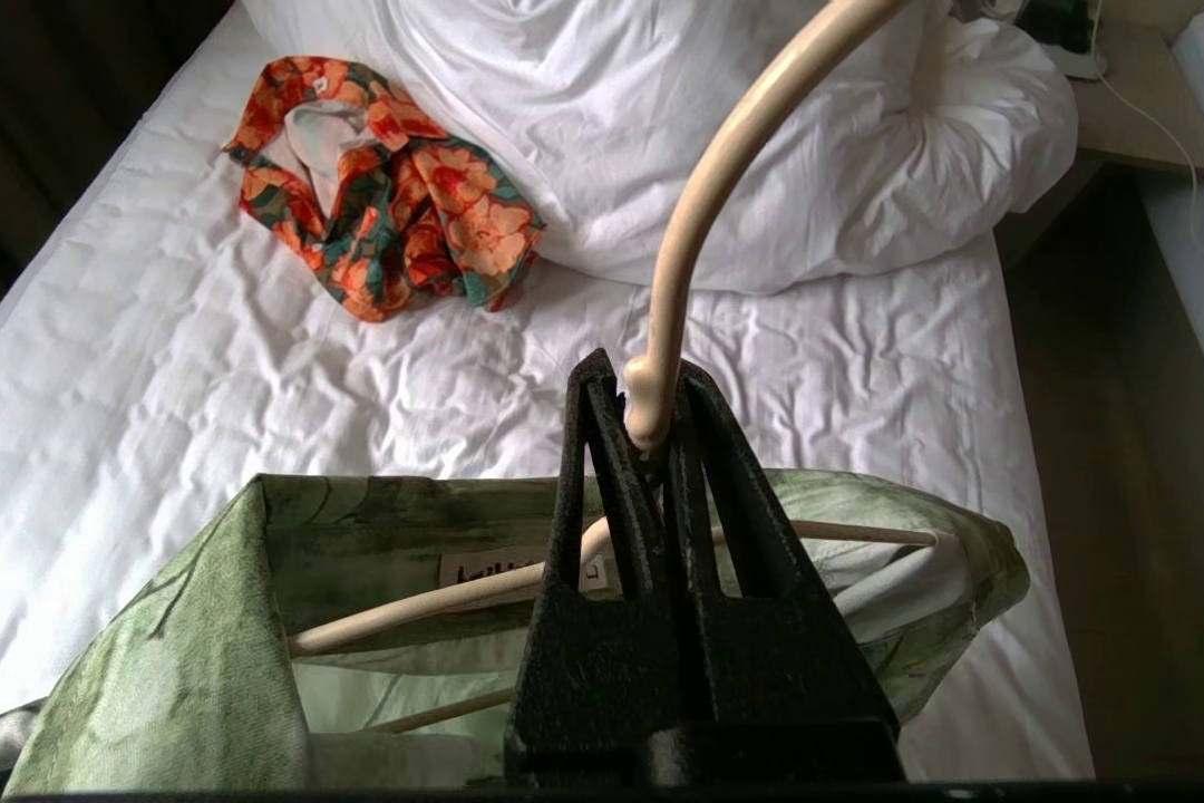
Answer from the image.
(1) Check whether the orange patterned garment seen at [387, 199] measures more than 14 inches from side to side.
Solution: No
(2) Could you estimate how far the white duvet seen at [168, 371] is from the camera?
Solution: Approx. 29.8 inches
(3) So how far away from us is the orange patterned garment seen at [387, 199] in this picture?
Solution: Approx. 30.6 inches
